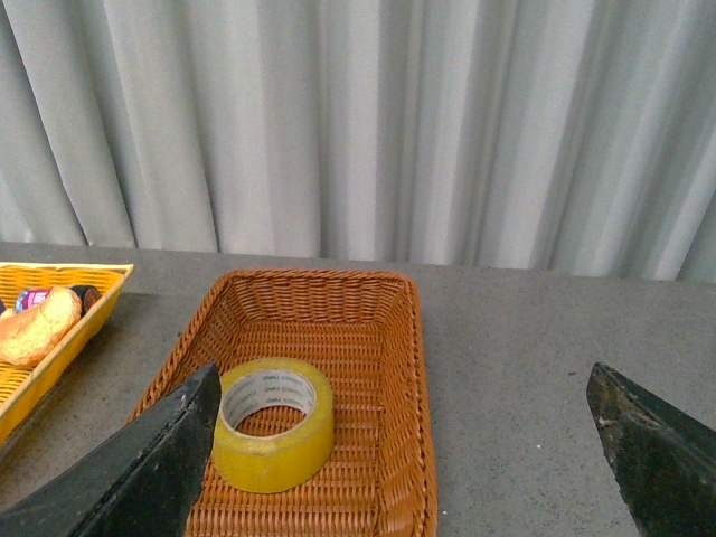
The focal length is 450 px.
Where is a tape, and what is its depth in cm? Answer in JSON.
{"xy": [267, 462], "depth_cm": 33.8}
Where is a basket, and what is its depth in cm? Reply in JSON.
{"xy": [312, 278], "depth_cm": 55.5}
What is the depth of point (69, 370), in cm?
50.6
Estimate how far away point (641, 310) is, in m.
0.619
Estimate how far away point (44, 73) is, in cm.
59.2
